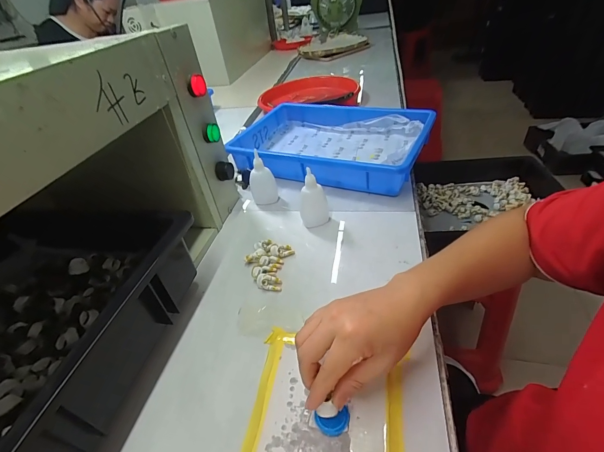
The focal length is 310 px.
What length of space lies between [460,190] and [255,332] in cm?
74.6

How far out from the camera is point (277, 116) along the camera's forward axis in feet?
2.437

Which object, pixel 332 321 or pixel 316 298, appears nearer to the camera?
pixel 332 321

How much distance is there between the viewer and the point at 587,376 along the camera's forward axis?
0.834ft

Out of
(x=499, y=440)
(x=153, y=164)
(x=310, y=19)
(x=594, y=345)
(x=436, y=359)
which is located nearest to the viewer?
(x=594, y=345)

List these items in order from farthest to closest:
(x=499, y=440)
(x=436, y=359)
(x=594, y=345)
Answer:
(x=499, y=440) > (x=436, y=359) > (x=594, y=345)

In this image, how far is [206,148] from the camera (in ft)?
1.551

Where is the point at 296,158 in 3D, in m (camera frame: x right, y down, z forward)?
(-0.009, -0.120, 0.552)

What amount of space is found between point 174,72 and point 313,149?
0.346 metres

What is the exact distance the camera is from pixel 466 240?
0.346 meters

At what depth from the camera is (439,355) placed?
32.0 centimetres

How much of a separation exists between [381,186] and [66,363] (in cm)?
44.8

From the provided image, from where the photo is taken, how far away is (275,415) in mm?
288

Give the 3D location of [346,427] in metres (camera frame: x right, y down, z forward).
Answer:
(0.038, 0.174, 0.271)

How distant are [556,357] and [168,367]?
1143mm

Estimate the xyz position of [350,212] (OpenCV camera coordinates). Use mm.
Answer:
(78, -22, 507)

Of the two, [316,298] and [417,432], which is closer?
[417,432]

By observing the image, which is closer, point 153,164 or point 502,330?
point 153,164

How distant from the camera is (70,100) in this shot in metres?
0.263

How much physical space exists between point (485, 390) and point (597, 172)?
1.365 metres

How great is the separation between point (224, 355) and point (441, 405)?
217 millimetres

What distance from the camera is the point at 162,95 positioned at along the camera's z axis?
14.64 inches

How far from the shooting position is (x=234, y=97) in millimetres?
1164
